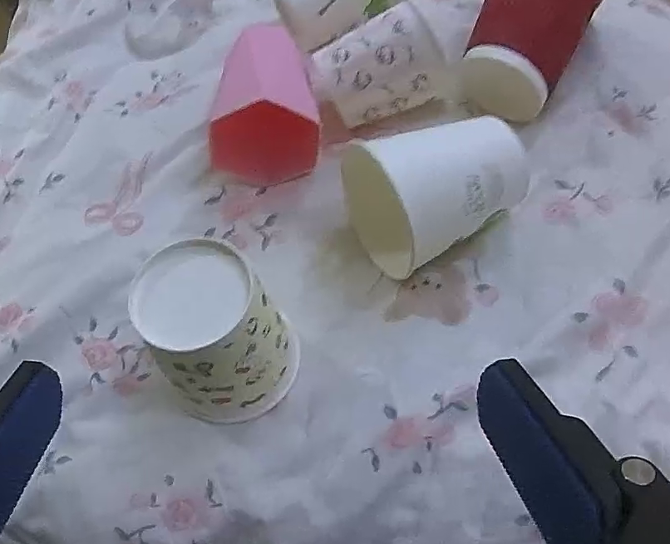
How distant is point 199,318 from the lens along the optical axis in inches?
7.62

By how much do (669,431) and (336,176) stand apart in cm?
23.5

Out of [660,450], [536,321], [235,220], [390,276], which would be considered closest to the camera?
[660,450]

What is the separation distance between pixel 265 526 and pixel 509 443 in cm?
14.0

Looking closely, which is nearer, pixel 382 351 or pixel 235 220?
pixel 382 351

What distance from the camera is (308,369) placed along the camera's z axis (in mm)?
248

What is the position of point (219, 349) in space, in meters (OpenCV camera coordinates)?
(-0.044, 0.030, 0.190)

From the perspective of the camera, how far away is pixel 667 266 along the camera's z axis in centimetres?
24.2

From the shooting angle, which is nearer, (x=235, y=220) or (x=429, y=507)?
(x=429, y=507)

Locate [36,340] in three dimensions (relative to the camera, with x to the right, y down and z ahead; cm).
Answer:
(-16.7, 4.2, 25.4)

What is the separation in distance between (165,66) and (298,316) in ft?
0.793

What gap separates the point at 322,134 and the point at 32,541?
0.962 feet

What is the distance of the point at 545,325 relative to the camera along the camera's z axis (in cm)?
23.9

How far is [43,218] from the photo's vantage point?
0.999ft

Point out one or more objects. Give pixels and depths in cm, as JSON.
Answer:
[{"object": "cream patterned paper cup", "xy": [219, 332], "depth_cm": 18.9}, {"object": "floral bed sheet", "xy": [662, 298], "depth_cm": 23.4}]

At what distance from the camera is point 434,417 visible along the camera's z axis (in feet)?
0.726

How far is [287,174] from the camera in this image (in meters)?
0.302

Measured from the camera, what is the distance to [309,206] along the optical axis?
297mm
